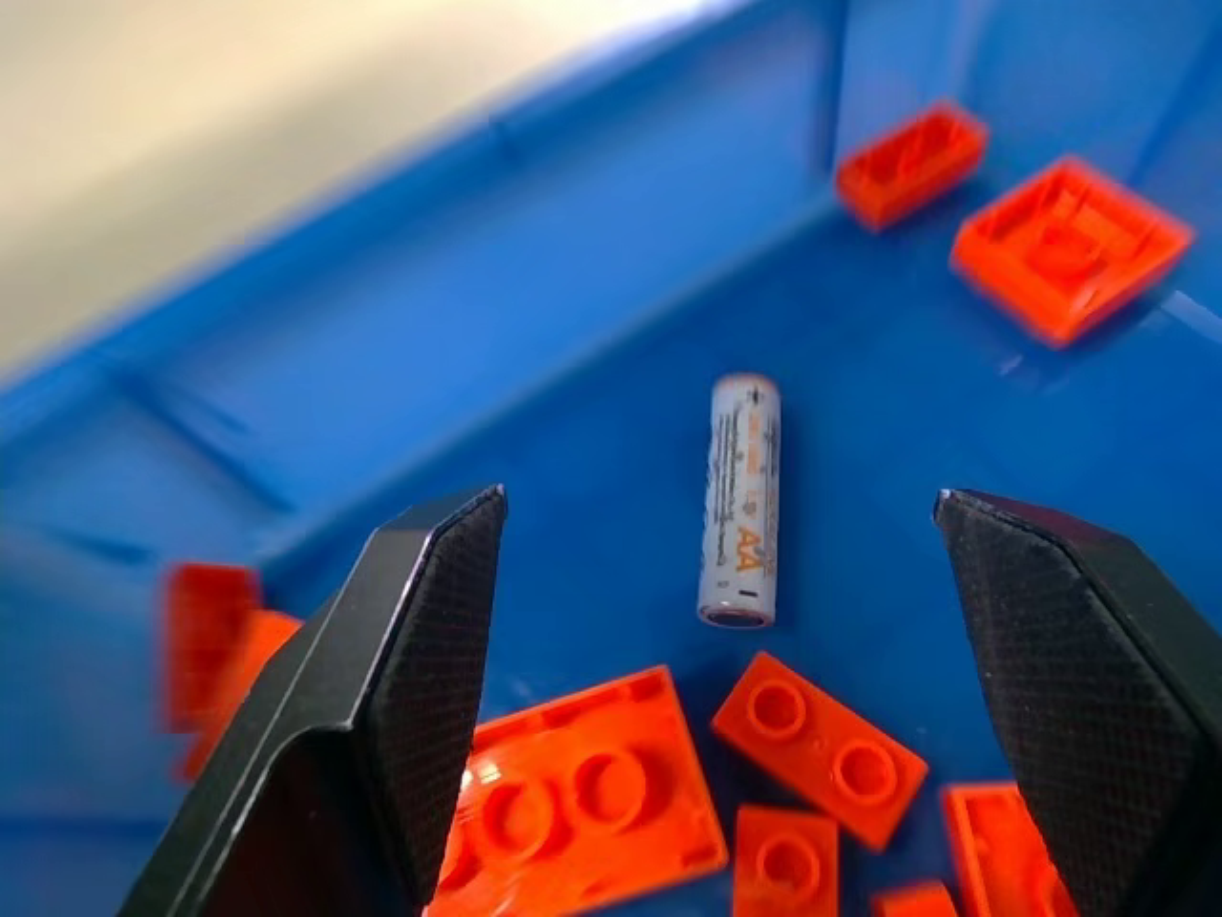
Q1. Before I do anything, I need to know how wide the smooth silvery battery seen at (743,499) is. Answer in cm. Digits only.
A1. 1.4

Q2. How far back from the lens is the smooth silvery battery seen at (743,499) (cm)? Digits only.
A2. 14.5

